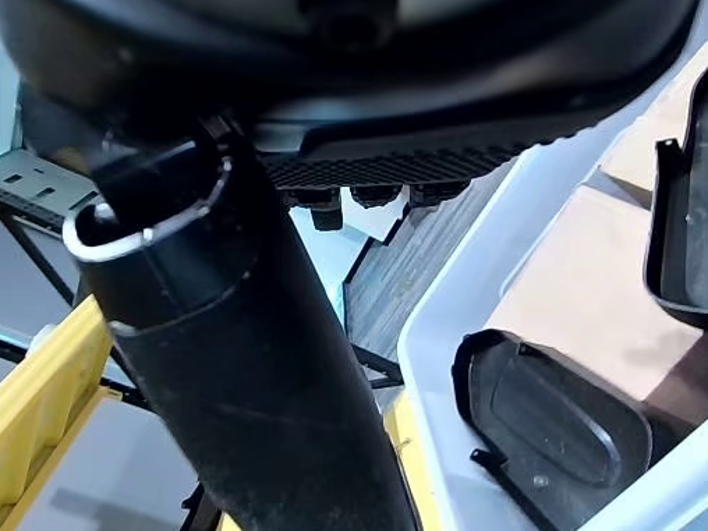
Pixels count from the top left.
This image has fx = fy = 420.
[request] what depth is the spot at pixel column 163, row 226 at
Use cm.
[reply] about 5.4 cm
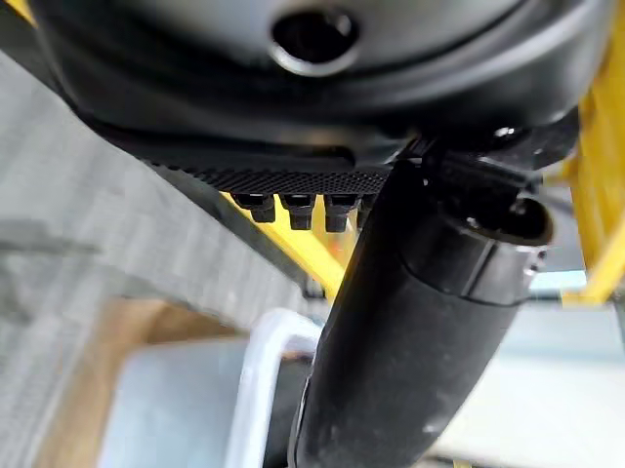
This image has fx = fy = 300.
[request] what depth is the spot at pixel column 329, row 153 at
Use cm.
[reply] about 6.5 cm
